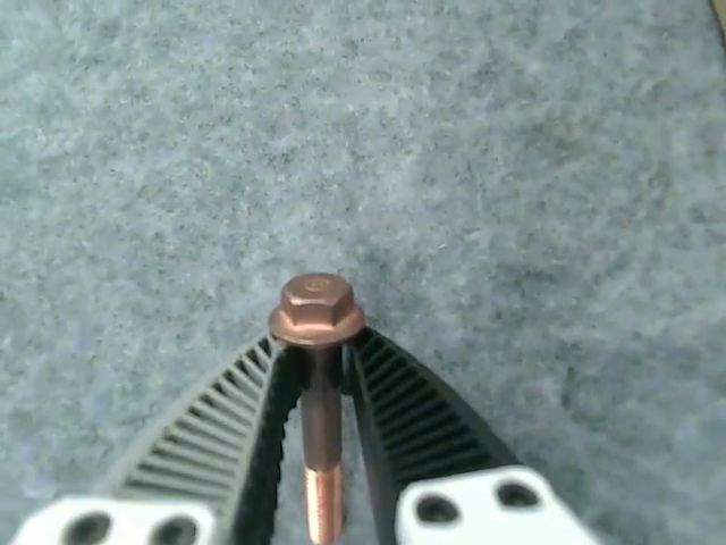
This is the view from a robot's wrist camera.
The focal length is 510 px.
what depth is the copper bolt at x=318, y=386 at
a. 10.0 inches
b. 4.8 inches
b. 4.8 inches

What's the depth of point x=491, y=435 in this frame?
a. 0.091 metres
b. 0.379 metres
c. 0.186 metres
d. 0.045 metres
a. 0.091 metres

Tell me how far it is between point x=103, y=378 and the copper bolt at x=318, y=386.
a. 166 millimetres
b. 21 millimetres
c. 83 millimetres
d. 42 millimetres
c. 83 millimetres

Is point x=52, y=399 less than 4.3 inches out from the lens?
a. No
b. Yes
a. No

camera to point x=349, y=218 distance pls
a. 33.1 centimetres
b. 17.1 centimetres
b. 17.1 centimetres

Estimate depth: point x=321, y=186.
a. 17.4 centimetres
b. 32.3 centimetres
a. 17.4 centimetres

